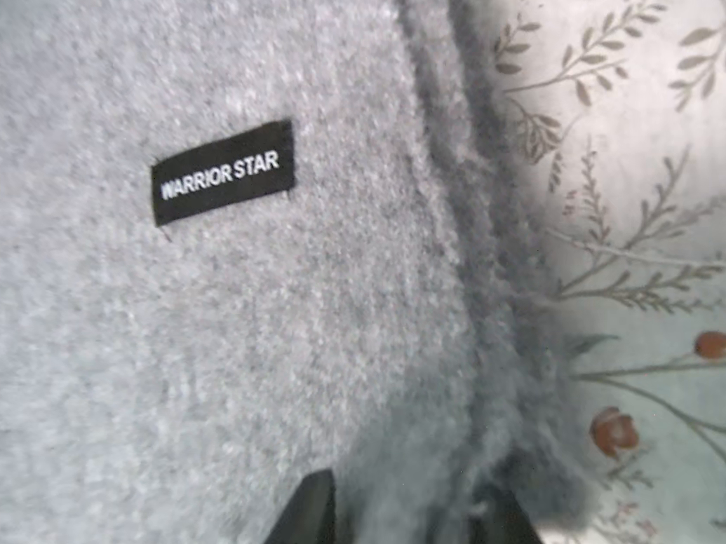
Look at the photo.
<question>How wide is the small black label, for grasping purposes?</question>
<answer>approximately 17 mm</answer>
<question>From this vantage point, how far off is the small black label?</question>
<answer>approximately 129 mm</answer>
